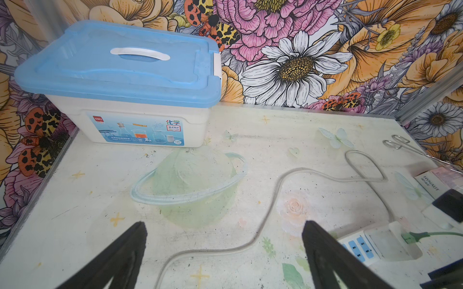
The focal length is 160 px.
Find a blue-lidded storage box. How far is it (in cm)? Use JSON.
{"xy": [132, 81], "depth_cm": 28.9}
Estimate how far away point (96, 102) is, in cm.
29.4
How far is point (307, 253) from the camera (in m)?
0.10
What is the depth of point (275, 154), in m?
0.47
